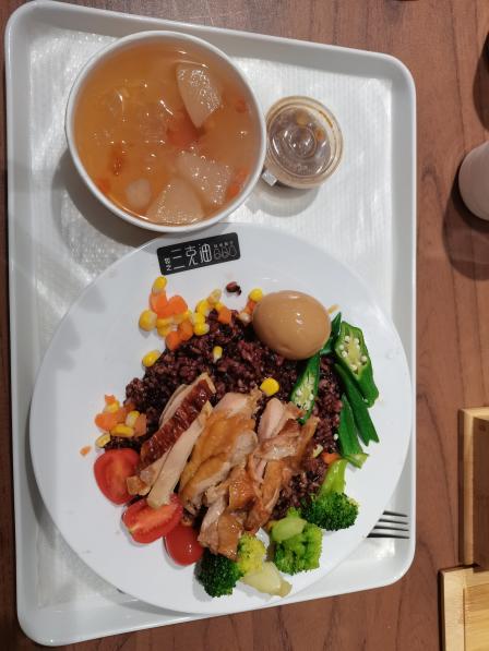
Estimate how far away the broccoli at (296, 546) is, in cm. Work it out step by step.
Edges: (293, 509), (292, 575)
Real size: about 4.9 cm
Apparent size = sqrt((293 - 292)^2 + (575 - 509)^2) = 66 px
Focal length: about 490 px
Distance from the camera = focal length * real size / apparent size = 490 * 4.9 / 66 = 36.4 cm
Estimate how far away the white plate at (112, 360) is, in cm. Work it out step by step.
Edges: (219, 227), (219, 613)
Real size: about 28.6 cm
Apparent size = 613 - 227 = 386 px
Distance from the camera = focal length * real size / apparent size = 490 * 28.6 / 386 = 36.3 cm
